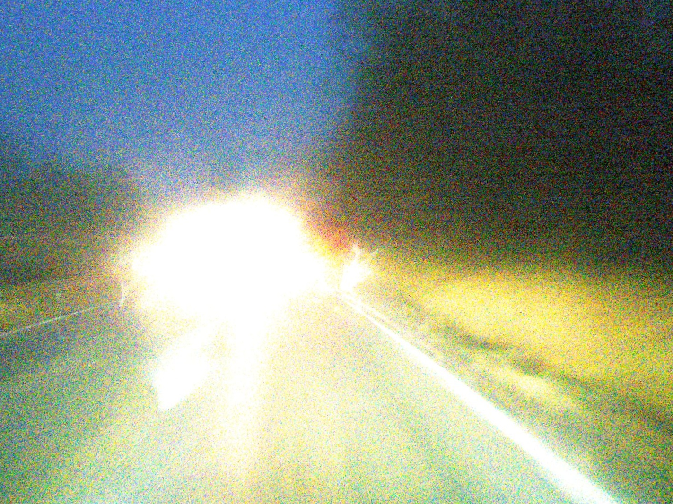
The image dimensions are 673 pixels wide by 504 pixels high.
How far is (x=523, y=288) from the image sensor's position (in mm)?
15445

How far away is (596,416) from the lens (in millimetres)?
6541

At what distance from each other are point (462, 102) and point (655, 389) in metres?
22.5

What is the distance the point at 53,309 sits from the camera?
59.5 ft

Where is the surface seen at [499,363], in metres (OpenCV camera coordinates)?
(2.02, 1.32, 9.57)

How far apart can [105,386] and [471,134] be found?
19340 millimetres

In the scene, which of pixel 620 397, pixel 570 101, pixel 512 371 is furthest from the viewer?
pixel 570 101

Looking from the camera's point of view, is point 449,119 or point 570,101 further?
point 449,119

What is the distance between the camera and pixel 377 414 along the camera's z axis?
7.40 m

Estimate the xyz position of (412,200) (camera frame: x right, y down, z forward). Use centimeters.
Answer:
(436, -285, 4442)

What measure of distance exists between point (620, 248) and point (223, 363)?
7.94 metres

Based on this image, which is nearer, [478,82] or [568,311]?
[568,311]

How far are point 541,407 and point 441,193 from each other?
1111 inches

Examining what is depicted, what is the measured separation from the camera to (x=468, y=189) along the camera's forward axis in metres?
29.1

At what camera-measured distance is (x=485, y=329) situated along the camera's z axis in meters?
14.1

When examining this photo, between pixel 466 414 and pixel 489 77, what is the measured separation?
18223 mm

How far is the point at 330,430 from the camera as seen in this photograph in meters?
6.85

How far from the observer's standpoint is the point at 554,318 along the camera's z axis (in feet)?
40.6

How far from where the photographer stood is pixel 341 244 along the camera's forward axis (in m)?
25.2

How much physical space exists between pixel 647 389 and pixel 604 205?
9.29m

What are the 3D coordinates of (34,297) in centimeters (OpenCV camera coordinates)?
(-782, 113, 1952)

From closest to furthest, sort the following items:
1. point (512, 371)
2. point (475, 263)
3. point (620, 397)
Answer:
point (620, 397)
point (512, 371)
point (475, 263)

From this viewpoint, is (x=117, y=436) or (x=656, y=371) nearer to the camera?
(x=117, y=436)
